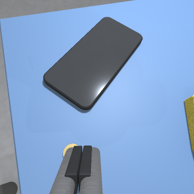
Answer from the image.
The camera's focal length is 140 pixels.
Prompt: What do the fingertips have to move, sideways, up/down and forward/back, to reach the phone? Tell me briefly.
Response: 0.7cm right, 7.7cm up and 7.9cm forward from the fingertips.

